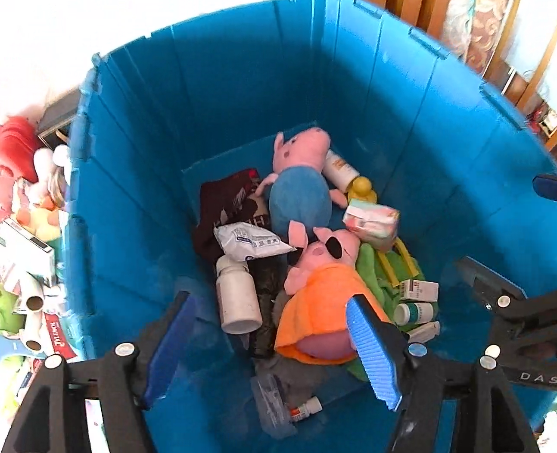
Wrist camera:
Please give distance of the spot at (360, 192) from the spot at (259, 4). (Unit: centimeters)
I'd say 35.3 centimeters.
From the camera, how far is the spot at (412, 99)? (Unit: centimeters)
The depth is 29.0 centimeters.
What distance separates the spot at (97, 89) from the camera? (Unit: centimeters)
Around 21.0 centimeters.
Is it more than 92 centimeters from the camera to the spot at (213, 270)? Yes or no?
no
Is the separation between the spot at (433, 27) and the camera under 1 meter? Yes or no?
yes
